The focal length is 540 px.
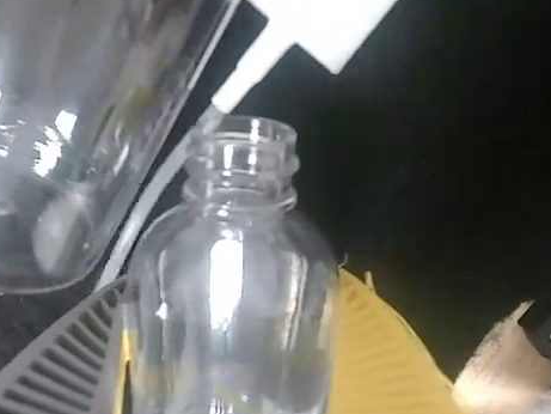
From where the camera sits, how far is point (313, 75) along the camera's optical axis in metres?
0.11

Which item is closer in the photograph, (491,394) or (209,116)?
(209,116)

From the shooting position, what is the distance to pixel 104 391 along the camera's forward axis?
11.1 centimetres

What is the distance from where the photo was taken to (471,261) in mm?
135

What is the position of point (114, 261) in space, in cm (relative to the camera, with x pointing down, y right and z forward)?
(1.3, -3.9, 12.8)

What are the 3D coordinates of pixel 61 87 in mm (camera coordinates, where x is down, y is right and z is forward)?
(-25, -45, 111)

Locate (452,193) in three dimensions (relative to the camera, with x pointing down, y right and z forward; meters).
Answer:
(-0.003, 0.039, 0.127)

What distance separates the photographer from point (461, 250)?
0.438ft

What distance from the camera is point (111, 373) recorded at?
0.12 metres

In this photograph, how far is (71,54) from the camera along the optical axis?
108 millimetres

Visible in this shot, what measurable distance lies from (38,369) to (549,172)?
0.387ft

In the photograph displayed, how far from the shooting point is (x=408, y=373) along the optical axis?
12.1 centimetres

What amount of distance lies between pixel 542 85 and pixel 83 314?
113 millimetres

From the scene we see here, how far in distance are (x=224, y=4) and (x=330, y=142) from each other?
36 millimetres

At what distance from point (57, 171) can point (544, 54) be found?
0.343 feet

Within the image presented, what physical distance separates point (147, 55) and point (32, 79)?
0.082 ft

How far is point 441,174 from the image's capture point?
125 mm

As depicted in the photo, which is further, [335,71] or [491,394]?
[491,394]

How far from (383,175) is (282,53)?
35mm

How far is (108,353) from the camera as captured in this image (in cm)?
12.0
